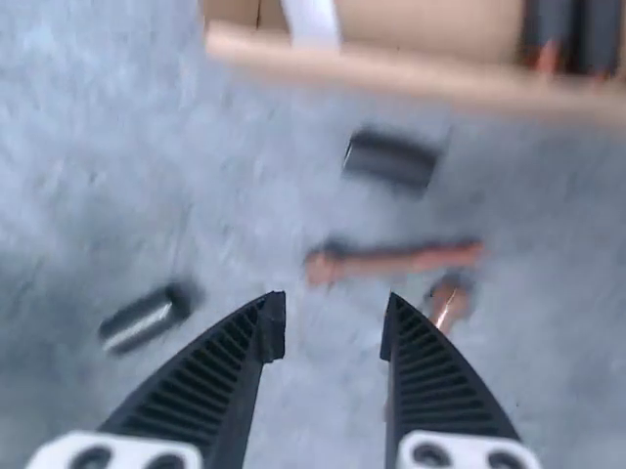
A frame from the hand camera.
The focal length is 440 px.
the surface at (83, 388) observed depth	207 mm.
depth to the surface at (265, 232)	190 mm.
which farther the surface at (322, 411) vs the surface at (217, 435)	The surface at (322, 411).
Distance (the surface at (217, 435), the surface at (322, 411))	138 mm.
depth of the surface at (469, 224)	188 mm.
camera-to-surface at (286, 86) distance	179 mm.
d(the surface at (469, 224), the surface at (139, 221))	141 mm.
